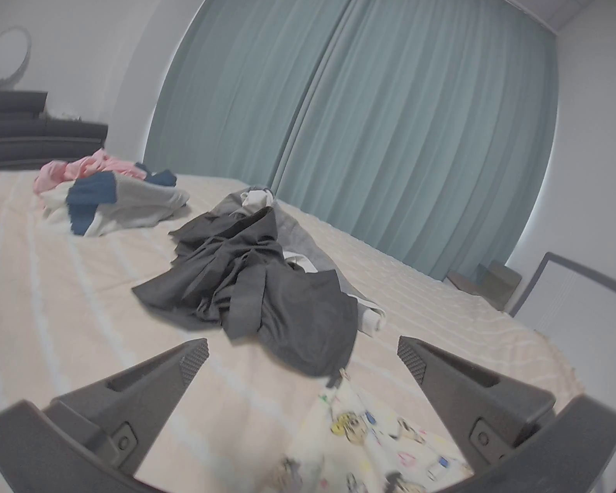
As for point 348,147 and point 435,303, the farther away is point 348,147.
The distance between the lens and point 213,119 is 135.8cm.
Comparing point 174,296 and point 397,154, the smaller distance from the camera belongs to point 174,296.
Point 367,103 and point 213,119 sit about 118.9cm from each other.
